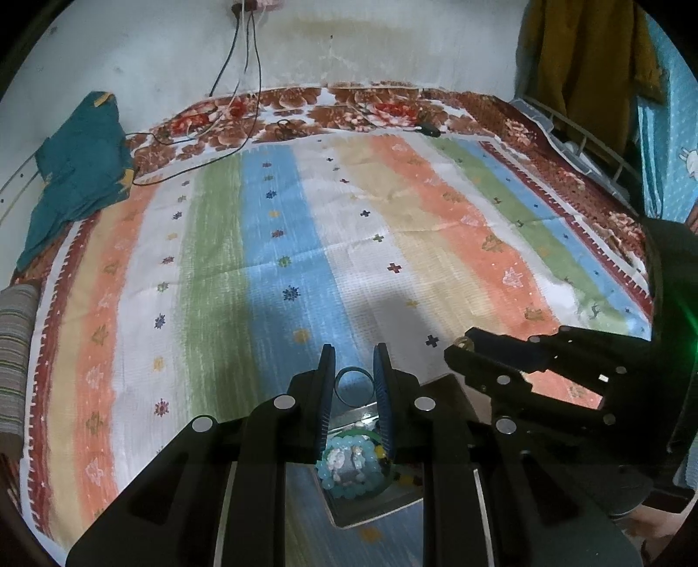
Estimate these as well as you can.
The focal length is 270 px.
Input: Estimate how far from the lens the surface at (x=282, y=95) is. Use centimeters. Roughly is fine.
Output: 70 centimeters.
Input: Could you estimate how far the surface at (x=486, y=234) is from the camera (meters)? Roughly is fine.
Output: 0.43 meters.
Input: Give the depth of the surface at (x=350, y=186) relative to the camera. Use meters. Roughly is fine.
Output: 0.48 meters.
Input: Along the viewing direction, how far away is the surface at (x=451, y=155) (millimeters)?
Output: 621 millimeters.
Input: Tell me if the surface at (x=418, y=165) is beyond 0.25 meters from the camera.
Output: Yes.
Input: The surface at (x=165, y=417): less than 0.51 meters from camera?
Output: Yes.
